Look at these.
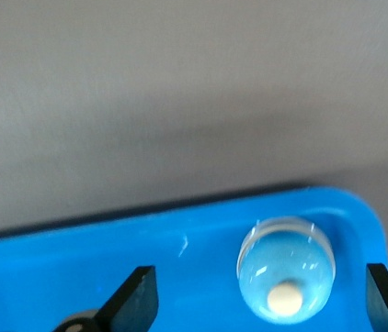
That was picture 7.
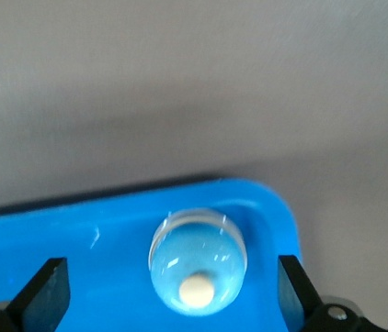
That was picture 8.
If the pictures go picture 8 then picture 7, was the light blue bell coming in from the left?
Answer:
Yes
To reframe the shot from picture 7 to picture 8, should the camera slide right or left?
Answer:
Right
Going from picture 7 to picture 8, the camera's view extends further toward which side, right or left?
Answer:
Right
